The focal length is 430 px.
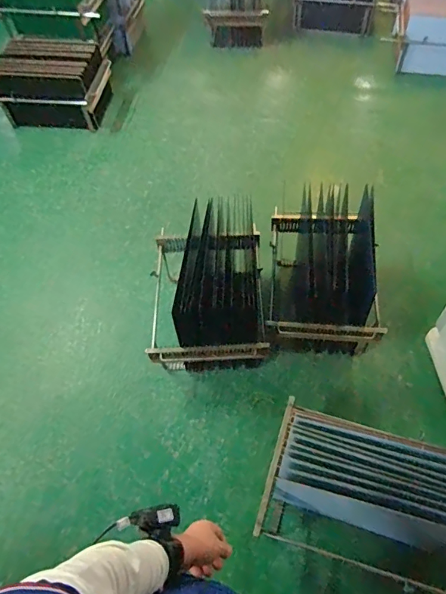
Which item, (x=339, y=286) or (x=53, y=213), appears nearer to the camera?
(x=339, y=286)

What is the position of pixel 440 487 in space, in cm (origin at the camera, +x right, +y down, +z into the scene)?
(60.0, 52.5, 110.4)

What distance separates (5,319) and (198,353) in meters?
0.955

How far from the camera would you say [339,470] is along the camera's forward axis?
1160 millimetres

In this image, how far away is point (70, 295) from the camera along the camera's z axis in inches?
75.58

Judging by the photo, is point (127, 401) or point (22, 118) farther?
point (22, 118)

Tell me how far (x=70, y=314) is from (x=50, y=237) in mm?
447

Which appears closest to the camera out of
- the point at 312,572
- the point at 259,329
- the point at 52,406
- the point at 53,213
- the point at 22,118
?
the point at 312,572

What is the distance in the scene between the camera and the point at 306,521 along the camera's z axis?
1285 millimetres

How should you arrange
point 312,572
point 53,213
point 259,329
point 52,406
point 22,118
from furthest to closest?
point 22,118
point 53,213
point 52,406
point 259,329
point 312,572

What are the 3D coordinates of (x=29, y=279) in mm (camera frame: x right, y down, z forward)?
(-863, -76, 1994)

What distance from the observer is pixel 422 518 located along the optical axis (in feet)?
3.714

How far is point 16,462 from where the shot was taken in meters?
1.538

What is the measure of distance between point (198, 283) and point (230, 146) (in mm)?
1150

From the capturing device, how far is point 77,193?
7.258ft

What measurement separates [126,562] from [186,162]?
203.4cm

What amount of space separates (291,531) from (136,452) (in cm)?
58.9

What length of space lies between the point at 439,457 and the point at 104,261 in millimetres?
1527

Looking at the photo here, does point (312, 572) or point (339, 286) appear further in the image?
point (339, 286)

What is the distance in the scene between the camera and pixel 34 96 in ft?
7.759

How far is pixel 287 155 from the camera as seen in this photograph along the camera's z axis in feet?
7.228

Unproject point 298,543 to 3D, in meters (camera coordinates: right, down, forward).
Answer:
(0.233, 0.760, 1.262)

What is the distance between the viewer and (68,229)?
6.916ft
